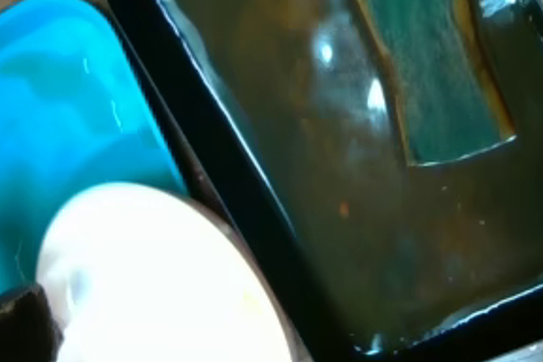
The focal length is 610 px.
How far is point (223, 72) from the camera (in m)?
0.348
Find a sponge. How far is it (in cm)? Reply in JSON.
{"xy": [434, 55], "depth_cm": 31.6}
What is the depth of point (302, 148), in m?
0.342
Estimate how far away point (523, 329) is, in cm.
31.6
